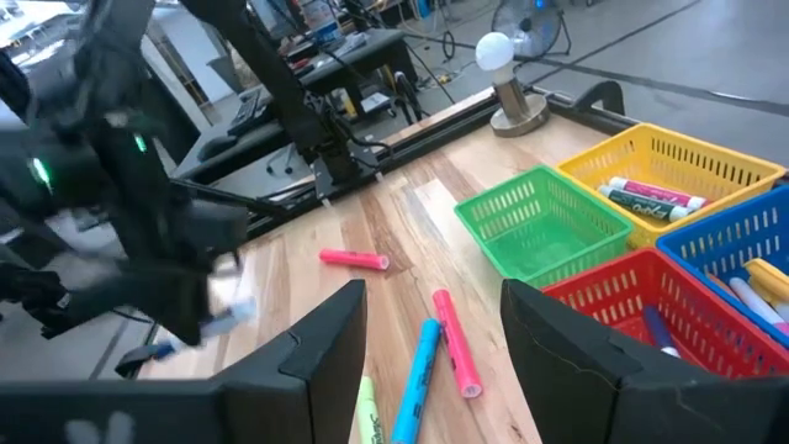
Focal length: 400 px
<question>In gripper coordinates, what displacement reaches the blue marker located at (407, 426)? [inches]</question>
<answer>left by 0.1 in; down by 7.9 in; forward by 5.4 in</answer>
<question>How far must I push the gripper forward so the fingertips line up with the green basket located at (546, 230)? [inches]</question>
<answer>~12.5 in</answer>
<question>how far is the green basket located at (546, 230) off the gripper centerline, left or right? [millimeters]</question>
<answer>right by 156 mm</answer>
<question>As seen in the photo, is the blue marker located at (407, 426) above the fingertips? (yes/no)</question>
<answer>no</answer>
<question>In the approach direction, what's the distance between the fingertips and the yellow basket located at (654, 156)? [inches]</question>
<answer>~13.1 in</answer>
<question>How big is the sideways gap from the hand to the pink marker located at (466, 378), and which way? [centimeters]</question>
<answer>right by 4.6 cm</answer>
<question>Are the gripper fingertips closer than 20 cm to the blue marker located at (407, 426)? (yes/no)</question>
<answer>no</answer>
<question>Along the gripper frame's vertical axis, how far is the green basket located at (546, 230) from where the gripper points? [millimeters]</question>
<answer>down by 107 mm</answer>
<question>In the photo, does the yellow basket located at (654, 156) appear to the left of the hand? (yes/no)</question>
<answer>no</answer>
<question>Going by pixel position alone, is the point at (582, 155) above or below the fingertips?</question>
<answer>above</answer>
